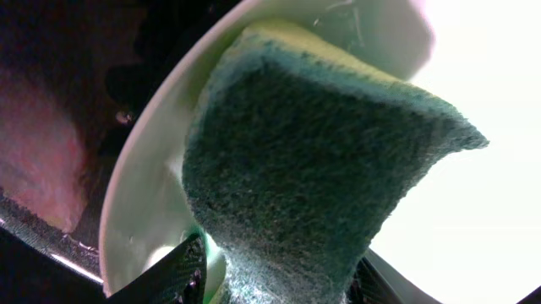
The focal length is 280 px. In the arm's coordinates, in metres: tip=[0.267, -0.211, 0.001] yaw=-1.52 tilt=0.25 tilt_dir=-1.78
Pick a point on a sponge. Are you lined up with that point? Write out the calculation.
Sponge: pixel (264, 182)
Where the gripper would land: (262, 226)
Error right in the image ≈ -0.002 m
Error up in the image ≈ 0.032 m
Image right, in the arm's axes = (cos(yaw), sin(yaw)) = (cos(-1.52), sin(-1.52)) = (0.051, -0.999)
Image up, in the arm's axes = (-sin(yaw), cos(yaw)) = (0.999, 0.051)
Move = error right * image right + error up * image up = -0.002 * (0.051, -0.999) + 0.032 * (0.999, 0.051) = (0.032, 0.004) m
Goal = tip + move = (0.267, -0.211) + (0.032, 0.004) = (0.299, -0.207) m
Length of the move = sqrt(0.032^2 + 0.004^2) = 0.032 m
Lined up (within 0.02 m)? 0.032 >= 0.02, so no
